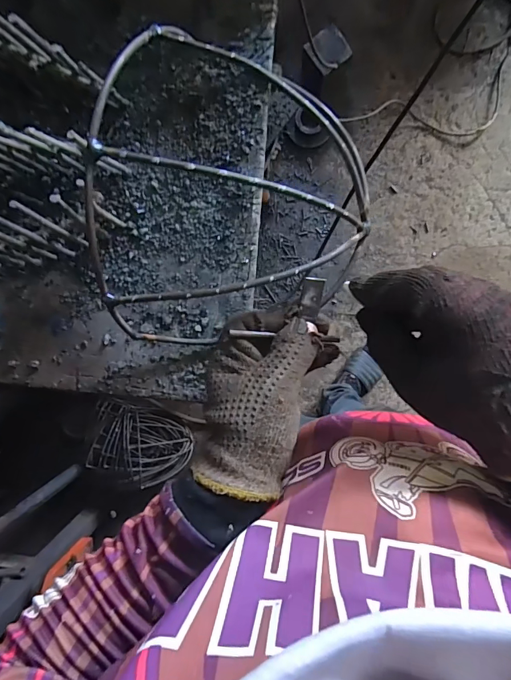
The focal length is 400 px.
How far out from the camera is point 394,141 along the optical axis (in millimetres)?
1191

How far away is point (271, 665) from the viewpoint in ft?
0.45

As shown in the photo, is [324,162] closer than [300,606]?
No

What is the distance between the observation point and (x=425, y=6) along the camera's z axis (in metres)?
1.17

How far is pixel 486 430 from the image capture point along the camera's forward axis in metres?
0.24

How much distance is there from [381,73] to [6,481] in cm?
174.6

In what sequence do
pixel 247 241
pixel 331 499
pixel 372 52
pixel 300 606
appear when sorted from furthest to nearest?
1. pixel 372 52
2. pixel 247 241
3. pixel 331 499
4. pixel 300 606

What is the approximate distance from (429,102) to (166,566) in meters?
1.37

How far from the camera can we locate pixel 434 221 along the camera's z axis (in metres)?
1.19

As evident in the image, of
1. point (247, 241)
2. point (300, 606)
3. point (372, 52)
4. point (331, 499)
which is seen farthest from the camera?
point (372, 52)

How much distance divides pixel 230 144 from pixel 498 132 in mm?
1171

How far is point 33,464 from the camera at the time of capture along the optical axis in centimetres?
143.4

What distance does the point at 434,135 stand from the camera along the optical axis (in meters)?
1.19

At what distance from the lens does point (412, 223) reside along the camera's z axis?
1200 mm

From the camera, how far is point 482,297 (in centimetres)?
23.2

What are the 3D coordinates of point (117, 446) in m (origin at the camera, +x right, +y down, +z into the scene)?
(-0.399, 0.307, 1.167)

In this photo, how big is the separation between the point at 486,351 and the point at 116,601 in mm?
279

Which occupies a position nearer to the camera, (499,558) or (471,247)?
(499,558)

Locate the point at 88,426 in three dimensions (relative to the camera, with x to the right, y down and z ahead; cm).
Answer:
(-49.5, 25.8, 120.0)

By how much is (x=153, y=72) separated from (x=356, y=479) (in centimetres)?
37.4

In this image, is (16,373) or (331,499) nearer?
(331,499)

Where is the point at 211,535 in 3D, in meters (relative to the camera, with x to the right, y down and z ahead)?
(-0.029, 0.129, 0.267)

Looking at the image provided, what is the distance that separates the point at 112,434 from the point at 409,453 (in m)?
1.06
